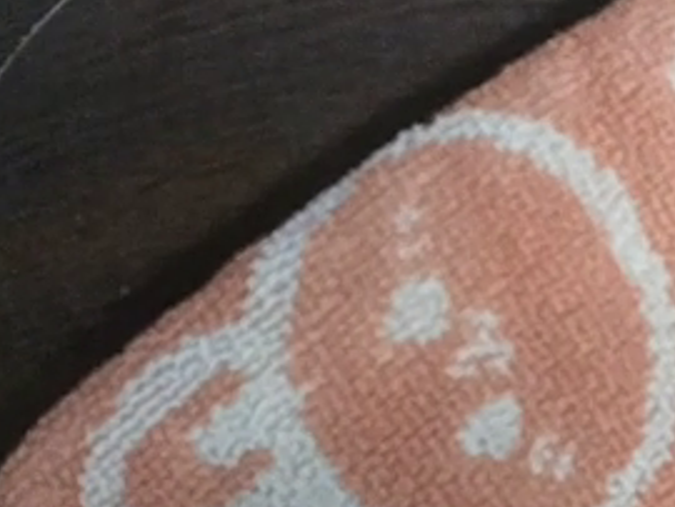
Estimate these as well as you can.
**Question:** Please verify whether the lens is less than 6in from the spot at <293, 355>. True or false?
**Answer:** true

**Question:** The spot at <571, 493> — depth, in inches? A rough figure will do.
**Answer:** 3in

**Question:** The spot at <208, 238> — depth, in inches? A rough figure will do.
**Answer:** 4in

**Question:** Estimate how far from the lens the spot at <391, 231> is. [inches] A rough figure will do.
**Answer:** 4in

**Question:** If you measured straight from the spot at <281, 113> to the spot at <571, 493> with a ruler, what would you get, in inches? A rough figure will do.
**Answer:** 2in

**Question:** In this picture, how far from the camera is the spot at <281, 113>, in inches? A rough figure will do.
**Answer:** 4in

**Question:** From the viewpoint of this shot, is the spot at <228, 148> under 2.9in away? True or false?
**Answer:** false

